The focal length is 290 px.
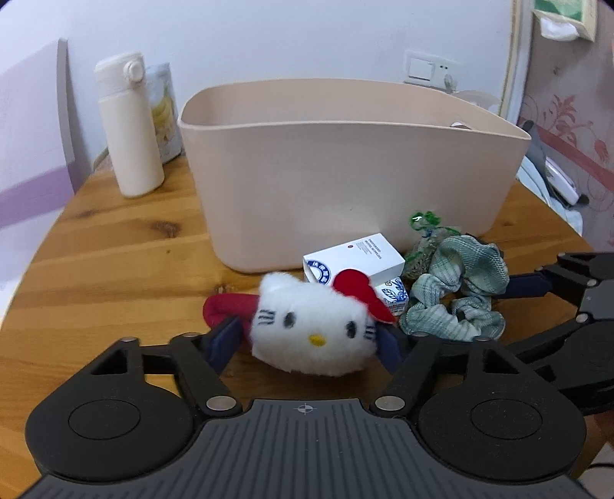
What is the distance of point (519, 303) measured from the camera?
0.191 meters

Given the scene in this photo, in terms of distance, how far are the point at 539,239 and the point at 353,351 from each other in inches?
11.85

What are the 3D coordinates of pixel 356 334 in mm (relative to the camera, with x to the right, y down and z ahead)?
(23, 37, 124)

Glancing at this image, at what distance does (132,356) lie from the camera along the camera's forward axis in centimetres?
7.7

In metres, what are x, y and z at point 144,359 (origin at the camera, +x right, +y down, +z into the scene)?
(-0.055, 0.037, 0.082)

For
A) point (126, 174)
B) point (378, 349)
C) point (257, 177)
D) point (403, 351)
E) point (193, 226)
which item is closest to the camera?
point (403, 351)

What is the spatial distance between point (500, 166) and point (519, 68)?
2.547 ft

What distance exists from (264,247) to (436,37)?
27.87 inches

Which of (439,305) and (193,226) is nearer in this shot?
(439,305)

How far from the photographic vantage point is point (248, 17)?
1.383 feet

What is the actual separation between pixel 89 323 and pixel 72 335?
0.019 meters

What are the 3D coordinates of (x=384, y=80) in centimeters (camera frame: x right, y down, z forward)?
(18.6, -40.2, 56.9)

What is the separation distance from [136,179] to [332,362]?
0.309 m

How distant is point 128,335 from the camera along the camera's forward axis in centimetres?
16.7

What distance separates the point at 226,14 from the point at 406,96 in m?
0.403

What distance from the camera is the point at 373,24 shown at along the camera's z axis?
1.556 ft

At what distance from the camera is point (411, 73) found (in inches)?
22.21

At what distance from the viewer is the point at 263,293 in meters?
0.143

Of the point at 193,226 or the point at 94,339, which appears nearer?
the point at 94,339

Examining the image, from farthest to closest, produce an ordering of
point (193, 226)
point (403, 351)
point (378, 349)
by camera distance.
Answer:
1. point (193, 226)
2. point (378, 349)
3. point (403, 351)

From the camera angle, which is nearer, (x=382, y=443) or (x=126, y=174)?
(x=382, y=443)

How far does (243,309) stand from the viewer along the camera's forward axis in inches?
5.63

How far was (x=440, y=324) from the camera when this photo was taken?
0.146 meters
